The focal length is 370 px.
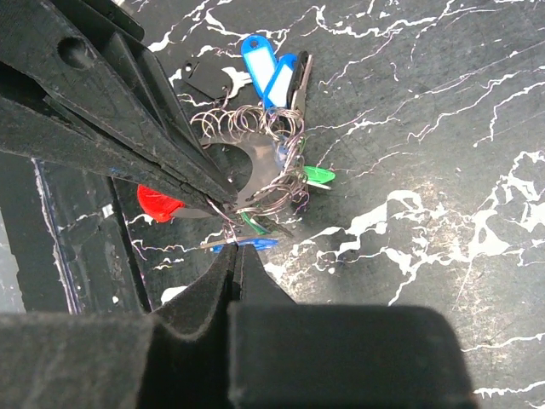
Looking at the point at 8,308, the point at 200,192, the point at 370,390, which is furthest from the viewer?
the point at 8,308

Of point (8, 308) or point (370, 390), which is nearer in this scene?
point (370, 390)

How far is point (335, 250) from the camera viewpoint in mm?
253

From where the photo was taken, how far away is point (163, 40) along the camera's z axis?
0.298 metres

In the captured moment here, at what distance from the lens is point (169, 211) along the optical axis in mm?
192

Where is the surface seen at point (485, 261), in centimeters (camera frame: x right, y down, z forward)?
(13.0, 3.5, 22.9)

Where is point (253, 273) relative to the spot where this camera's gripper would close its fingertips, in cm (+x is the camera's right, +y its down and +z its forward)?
(0.9, 0.1, -4.3)

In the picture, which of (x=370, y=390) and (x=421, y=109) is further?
(x=421, y=109)

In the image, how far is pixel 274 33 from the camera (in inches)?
10.73

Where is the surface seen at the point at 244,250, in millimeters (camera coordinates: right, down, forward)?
(-10, 16, 131)

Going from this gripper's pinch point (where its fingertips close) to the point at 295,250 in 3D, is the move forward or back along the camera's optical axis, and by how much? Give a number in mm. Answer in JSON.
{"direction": "forward", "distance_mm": 112}

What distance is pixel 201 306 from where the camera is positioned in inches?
3.19

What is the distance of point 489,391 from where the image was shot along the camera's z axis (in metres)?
0.224

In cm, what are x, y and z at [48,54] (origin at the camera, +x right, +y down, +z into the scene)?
(-6.1, -4.1, 9.8)

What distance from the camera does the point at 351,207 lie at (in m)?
0.252

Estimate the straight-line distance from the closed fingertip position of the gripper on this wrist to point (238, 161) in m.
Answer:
0.135

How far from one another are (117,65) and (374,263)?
190 millimetres

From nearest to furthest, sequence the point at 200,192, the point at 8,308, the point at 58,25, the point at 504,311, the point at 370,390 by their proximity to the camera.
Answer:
the point at 370,390 < the point at 58,25 < the point at 200,192 < the point at 504,311 < the point at 8,308

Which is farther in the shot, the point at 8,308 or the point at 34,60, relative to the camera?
the point at 8,308

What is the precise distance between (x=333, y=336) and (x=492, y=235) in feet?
0.770

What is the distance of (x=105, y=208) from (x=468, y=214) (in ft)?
0.900

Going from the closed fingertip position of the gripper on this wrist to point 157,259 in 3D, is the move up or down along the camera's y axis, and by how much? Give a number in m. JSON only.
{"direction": "down", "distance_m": 0.024}

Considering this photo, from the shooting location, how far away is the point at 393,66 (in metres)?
0.249

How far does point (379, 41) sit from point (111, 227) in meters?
0.251

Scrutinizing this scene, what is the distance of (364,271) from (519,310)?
91mm

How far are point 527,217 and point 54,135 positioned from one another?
248 mm

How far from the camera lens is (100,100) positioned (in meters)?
0.111
